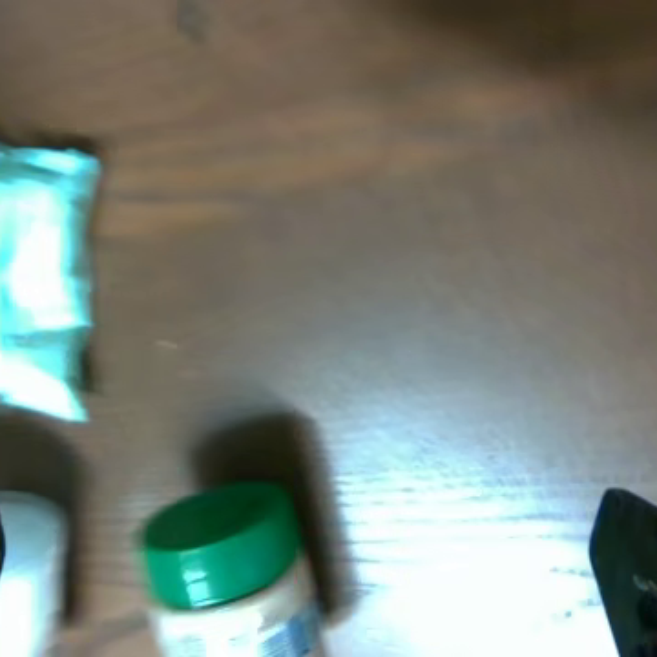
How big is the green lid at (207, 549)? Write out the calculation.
Actual span ≈ 6.1 cm
Edge pixels: (146, 570), (295, 521)
Span in the image = √((295 − 146)² + (570 − 521)²) = 157 px
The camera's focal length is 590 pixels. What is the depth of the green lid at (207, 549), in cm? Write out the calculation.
Depth = focal length × actual span ÷ span in the image = 590 × 6.1 ÷ 157 = 22.9 cm
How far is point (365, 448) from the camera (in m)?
0.262
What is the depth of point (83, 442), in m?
0.311
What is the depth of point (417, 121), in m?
0.235
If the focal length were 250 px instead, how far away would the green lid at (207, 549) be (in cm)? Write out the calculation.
Depth = focal length × actual span ÷ span in the image = 250 × 6.1 ÷ 157 = 9.7 cm
